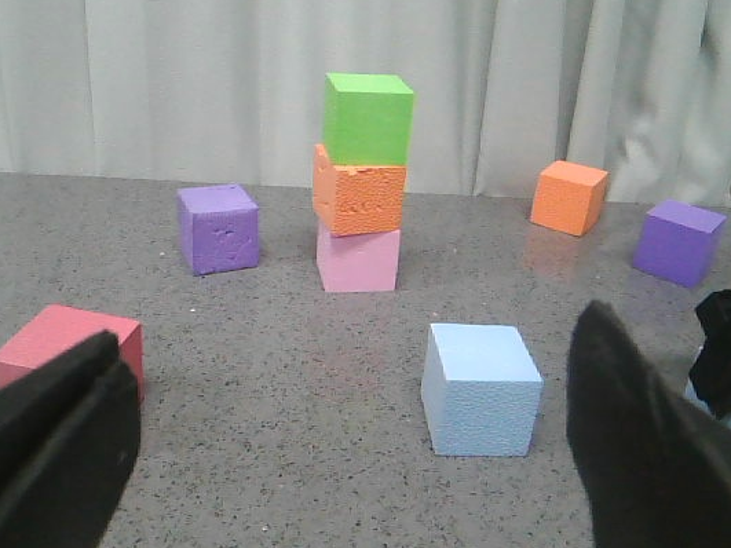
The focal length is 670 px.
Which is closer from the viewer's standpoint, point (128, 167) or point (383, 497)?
point (383, 497)

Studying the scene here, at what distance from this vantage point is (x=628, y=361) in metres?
0.09

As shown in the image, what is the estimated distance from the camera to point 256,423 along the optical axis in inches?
17.41

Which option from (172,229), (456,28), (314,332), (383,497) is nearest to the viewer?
(383,497)

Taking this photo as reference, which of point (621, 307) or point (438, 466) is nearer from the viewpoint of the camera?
point (438, 466)

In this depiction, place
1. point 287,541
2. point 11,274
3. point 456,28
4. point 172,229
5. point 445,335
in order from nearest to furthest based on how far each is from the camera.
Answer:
point 287,541
point 445,335
point 11,274
point 172,229
point 456,28

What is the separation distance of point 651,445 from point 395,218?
19.19 inches

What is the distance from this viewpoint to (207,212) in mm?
575

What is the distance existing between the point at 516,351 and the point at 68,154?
57.8 cm

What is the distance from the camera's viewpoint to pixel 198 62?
0.73m

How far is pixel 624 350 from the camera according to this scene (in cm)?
9.1

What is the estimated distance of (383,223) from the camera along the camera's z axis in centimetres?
56.5

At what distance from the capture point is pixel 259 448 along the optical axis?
424 millimetres

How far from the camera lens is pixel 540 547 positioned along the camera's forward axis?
0.38 m

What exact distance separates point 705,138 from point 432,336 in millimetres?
567

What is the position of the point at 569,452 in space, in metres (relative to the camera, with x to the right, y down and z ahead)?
(0.131, 0.114, 0.442)

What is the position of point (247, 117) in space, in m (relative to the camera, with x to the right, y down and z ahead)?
(-0.135, -0.179, 0.765)

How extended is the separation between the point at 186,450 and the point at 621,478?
1.197 ft

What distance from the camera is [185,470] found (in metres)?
0.40

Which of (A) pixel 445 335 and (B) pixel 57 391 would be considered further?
(A) pixel 445 335

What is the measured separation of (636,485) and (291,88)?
71.7 centimetres

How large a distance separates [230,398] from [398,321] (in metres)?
0.16

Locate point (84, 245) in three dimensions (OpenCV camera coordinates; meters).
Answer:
(-0.261, -0.027, 0.633)
